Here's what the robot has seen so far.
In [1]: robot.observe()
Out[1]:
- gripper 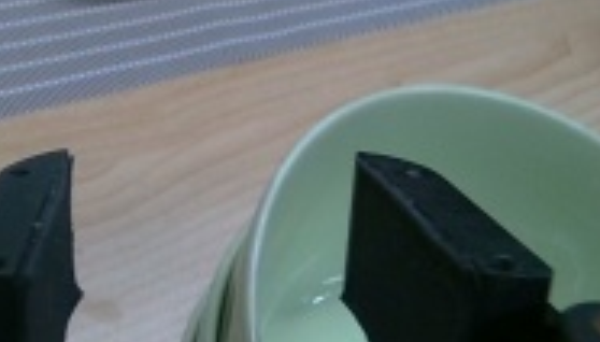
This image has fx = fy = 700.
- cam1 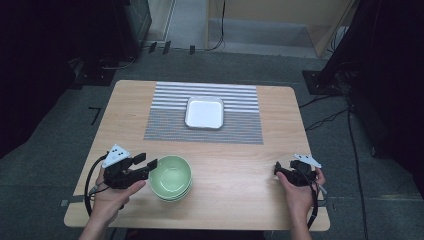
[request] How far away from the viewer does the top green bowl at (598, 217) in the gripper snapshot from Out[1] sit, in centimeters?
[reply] 21.0
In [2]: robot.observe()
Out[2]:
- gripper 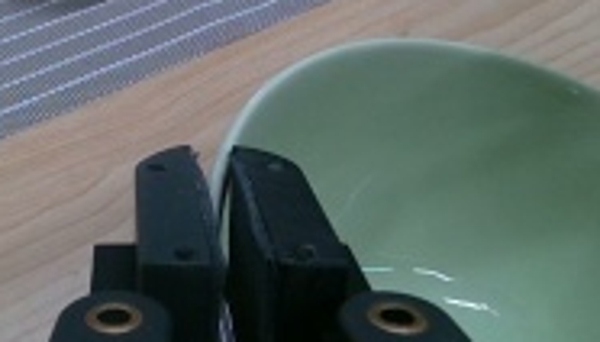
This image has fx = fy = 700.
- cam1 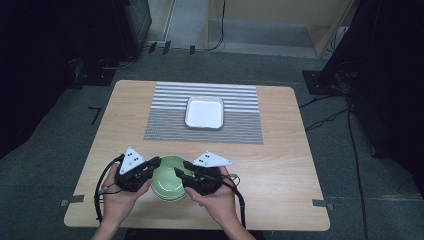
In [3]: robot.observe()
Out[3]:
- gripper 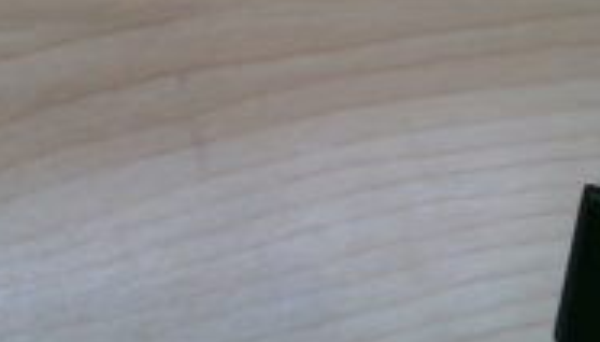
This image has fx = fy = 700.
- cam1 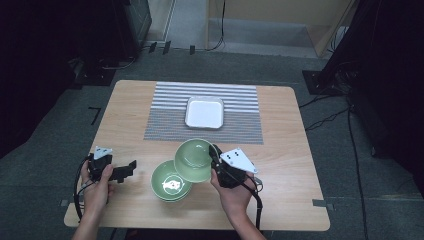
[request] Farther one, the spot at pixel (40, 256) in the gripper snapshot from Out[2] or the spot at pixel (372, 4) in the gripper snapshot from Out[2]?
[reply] spot at pixel (372, 4) in the gripper snapshot from Out[2]
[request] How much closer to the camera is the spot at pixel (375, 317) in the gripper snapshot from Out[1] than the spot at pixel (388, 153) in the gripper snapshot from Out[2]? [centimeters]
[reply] 8.1
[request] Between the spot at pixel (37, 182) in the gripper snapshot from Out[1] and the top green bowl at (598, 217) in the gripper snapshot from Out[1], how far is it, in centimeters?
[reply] 16.7
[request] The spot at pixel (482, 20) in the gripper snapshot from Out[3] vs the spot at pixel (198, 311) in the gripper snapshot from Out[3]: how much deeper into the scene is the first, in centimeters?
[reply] 5.9
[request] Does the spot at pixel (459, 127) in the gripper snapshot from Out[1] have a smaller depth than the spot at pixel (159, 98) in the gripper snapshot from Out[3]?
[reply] No
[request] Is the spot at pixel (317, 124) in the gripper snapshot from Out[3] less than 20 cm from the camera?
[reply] Yes
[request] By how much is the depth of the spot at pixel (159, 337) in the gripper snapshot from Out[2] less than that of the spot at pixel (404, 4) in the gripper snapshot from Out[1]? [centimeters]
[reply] 33.2
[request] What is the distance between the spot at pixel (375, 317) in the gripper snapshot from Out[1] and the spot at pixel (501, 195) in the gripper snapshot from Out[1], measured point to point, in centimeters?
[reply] 11.8
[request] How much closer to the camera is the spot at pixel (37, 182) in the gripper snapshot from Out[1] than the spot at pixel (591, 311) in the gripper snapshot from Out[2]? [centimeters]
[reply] 9.9
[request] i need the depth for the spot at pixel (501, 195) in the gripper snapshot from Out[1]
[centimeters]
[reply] 20.9
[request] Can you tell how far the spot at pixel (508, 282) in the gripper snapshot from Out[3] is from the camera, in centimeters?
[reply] 16.0
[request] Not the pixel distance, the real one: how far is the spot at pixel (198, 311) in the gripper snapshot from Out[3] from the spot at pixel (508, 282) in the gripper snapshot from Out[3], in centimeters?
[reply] 6.8
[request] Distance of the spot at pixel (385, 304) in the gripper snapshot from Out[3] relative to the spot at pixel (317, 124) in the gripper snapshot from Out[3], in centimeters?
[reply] 4.3
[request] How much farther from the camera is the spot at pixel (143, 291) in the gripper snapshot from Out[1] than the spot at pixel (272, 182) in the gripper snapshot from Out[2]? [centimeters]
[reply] 13.5
